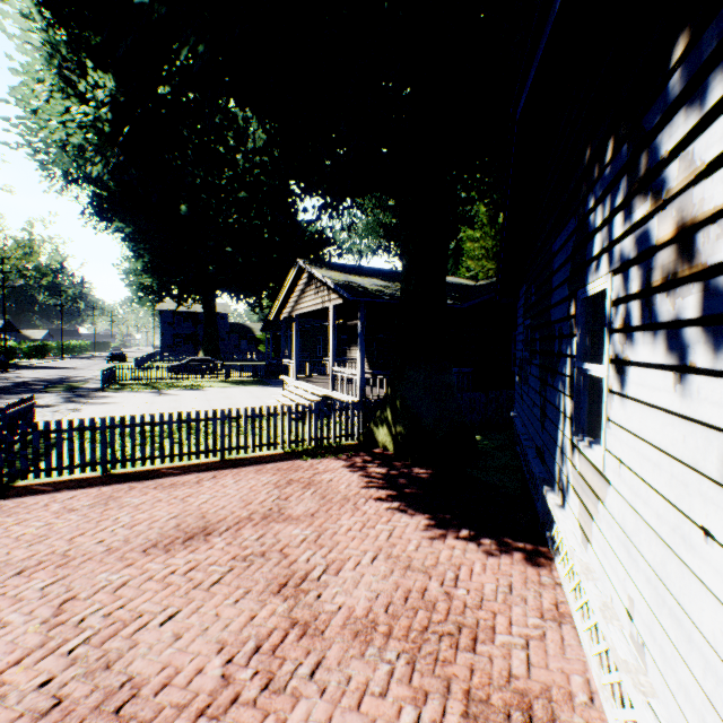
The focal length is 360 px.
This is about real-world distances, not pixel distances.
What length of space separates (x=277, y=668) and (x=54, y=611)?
2682 mm

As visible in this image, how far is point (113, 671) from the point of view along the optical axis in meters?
3.26

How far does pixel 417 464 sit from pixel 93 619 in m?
6.64

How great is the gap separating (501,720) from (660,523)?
7.23 ft

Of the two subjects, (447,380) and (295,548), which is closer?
(295,548)

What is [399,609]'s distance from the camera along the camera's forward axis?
4.06 meters

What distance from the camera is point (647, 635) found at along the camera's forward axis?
2105 mm

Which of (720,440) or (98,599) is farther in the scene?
(98,599)

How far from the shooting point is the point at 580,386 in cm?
381

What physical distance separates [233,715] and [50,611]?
2.63 m

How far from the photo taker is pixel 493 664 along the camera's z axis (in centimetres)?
337

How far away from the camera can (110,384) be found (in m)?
23.3

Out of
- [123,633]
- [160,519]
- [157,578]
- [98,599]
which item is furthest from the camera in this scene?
[160,519]

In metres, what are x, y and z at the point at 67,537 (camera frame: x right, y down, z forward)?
(-4.46, 2.67, 5.48)

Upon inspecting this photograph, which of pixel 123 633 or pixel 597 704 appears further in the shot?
pixel 123 633

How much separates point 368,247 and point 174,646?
5633 cm

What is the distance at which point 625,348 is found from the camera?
255 centimetres

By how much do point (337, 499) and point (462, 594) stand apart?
10.1ft

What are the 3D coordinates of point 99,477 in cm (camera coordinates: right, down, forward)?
(-573, 254, 792)

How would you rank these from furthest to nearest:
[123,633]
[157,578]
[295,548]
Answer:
[295,548] > [157,578] > [123,633]

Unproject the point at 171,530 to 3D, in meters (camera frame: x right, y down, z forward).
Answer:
(-3.01, 2.67, 5.71)

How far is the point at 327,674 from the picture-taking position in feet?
10.6

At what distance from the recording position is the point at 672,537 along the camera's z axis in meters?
1.87
